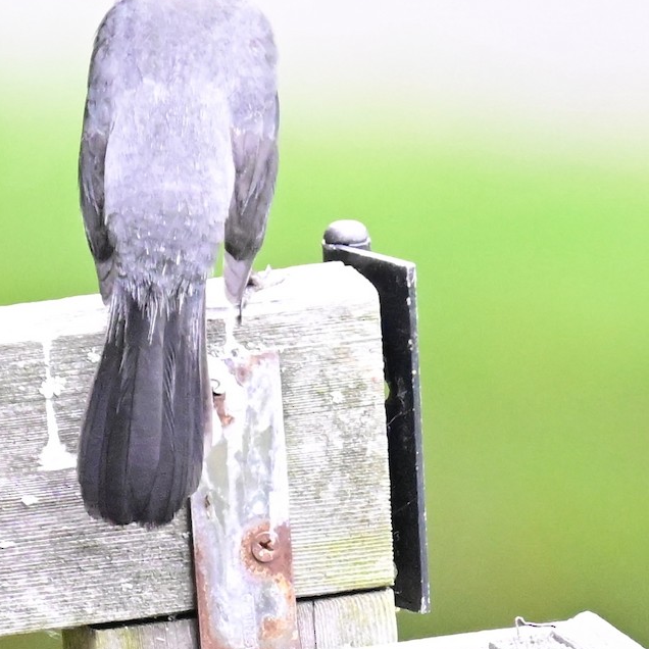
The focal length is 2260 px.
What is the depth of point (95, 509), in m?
0.577
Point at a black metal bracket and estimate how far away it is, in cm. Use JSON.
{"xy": [399, 399], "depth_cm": 60.6}
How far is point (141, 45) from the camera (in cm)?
74.1
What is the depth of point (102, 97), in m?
0.742
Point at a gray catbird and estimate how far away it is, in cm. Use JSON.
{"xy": [171, 183], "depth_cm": 71.4}
